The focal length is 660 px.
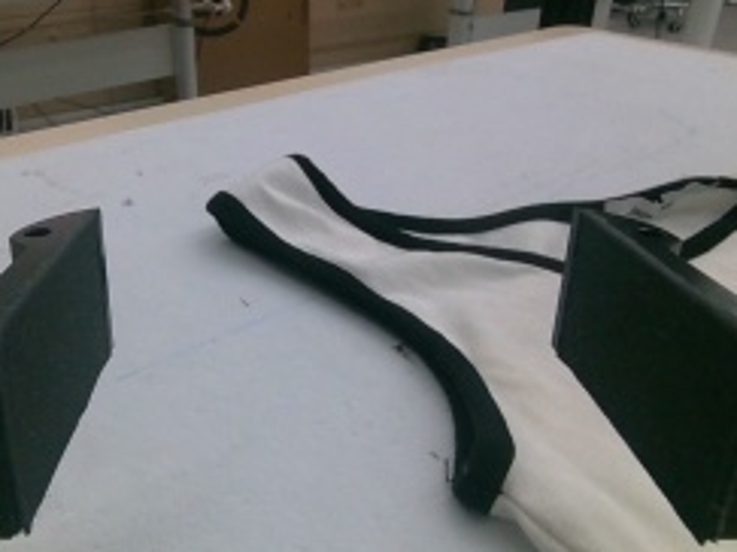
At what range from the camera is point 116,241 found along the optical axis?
264 millimetres

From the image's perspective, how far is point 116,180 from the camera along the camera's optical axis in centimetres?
31.5

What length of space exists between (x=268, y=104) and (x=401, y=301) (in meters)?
0.239

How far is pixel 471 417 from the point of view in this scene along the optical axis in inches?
7.32

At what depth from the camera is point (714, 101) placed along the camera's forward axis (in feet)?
1.550

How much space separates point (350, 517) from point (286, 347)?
67 millimetres

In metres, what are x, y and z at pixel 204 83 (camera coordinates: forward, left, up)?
(2.194, 0.566, 0.666)

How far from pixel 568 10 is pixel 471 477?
4.651 ft

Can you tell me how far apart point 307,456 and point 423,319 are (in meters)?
0.073

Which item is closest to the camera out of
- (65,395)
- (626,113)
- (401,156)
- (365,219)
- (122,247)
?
(65,395)

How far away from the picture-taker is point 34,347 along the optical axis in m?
0.075

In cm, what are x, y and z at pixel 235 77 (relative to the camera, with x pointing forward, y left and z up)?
(228.8, 47.8, 71.2)

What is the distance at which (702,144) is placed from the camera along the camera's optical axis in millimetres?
396

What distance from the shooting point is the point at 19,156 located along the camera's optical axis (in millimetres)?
334

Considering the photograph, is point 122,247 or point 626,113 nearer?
point 122,247

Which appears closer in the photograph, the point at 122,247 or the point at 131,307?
the point at 131,307

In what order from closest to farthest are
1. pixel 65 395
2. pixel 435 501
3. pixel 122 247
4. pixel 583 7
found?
pixel 65 395 → pixel 435 501 → pixel 122 247 → pixel 583 7

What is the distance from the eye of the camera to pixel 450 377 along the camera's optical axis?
201 mm

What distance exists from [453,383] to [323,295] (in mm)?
62

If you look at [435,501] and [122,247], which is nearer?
[435,501]

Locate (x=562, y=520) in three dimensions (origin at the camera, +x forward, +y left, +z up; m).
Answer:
(0.166, -0.045, -0.058)

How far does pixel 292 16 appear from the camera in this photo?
7.771 feet
